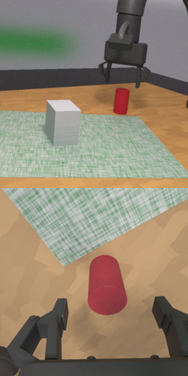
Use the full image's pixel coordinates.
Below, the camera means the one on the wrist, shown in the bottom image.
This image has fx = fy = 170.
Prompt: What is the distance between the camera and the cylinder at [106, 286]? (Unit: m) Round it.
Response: 0.16 meters or so.

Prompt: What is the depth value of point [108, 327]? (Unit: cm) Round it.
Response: 29 centimeters from the camera.

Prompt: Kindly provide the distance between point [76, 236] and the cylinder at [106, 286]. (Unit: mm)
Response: About 79 millimeters.

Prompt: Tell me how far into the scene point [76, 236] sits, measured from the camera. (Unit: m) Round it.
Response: It's 0.20 meters away.

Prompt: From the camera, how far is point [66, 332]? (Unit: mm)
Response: Maybe 302 millimeters.

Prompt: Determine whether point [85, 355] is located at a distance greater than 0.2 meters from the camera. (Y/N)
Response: Y

